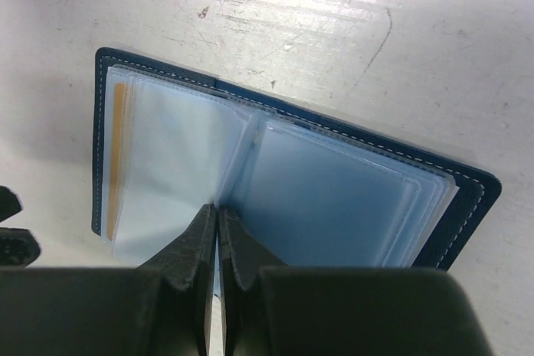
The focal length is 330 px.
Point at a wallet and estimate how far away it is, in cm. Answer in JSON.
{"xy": [346, 198], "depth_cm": 12.1}
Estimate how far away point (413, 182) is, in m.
0.111
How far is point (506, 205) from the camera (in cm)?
10.6
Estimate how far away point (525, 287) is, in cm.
11.2
